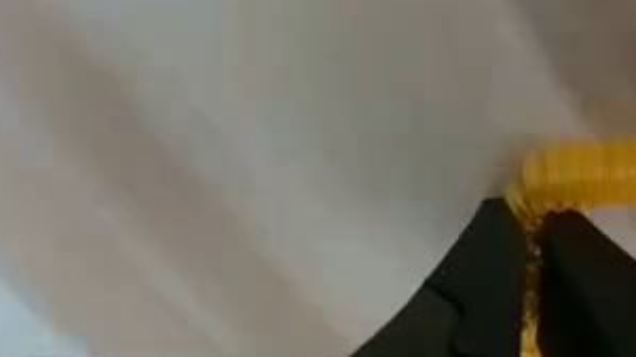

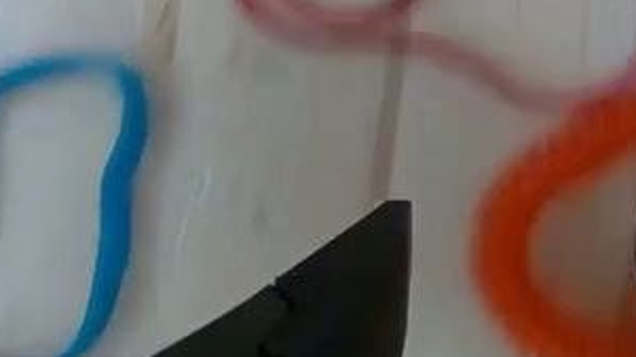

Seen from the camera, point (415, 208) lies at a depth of 12 centimetres.
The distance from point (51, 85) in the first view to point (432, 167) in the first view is 6 centimetres.
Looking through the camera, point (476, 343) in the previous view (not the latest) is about 6 centimetres away.
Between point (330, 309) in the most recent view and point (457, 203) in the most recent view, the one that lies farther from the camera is point (457, 203) in the most recent view.
